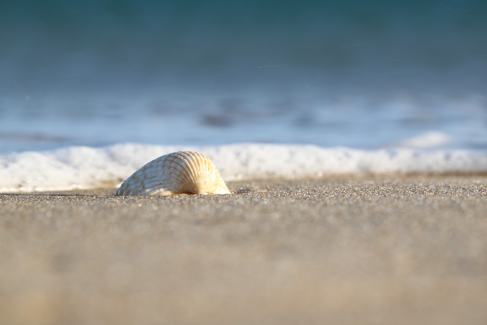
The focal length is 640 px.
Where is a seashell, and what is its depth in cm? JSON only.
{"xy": [175, 176], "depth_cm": 25.1}
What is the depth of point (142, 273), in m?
0.16
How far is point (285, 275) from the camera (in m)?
0.16
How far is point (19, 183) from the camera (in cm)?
32.7
